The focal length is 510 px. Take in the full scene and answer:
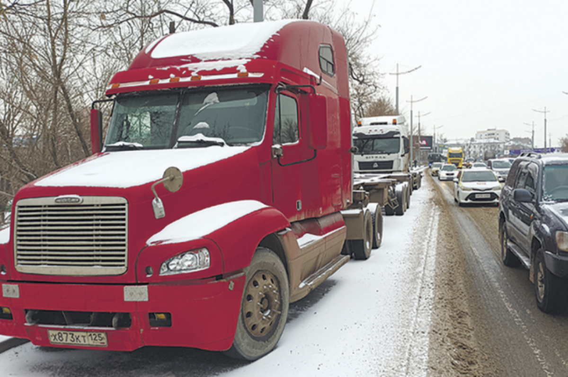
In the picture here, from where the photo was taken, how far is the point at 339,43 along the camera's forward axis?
8.24 m

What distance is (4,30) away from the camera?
9.29 meters

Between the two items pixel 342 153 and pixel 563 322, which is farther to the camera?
pixel 342 153

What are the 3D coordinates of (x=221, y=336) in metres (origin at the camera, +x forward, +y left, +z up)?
(4.16, 0.51, -1.21)

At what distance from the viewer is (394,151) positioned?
793 inches

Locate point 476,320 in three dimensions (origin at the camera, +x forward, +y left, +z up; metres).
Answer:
(5.84, -2.22, -1.52)

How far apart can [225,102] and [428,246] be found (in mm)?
7008

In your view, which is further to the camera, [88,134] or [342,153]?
[88,134]

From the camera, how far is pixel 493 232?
1300 centimetres

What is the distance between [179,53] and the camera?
595 cm

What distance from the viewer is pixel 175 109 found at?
5484mm

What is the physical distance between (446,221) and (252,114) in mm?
11507

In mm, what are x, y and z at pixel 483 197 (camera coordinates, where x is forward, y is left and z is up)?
(20000, -7866, -372)

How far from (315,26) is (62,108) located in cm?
670

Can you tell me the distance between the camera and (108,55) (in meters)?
12.2

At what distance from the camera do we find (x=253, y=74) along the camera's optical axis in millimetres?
5441

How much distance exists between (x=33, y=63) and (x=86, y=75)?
2.29 m

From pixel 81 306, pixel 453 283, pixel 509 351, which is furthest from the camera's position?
pixel 453 283

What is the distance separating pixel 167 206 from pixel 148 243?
0.37 meters

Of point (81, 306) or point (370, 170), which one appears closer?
point (81, 306)

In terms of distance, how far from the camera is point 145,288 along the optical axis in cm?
398

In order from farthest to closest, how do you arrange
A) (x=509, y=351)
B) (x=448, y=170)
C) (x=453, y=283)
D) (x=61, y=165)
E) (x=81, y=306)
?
(x=448, y=170)
(x=61, y=165)
(x=453, y=283)
(x=509, y=351)
(x=81, y=306)

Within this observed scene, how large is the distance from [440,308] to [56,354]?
4.42 metres
